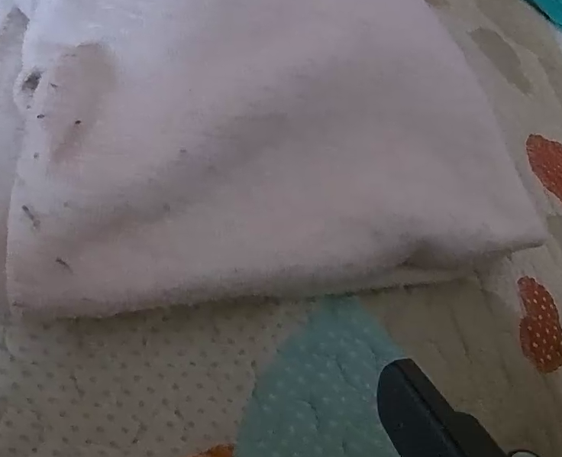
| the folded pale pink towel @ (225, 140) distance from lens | 5.4 inches |
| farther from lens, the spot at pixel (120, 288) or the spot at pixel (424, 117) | the spot at pixel (424, 117) |
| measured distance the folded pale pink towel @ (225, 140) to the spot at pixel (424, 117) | 3.2 inches |
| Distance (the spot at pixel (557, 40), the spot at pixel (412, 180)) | 15.2 inches |
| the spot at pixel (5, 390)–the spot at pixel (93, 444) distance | 1.2 inches |
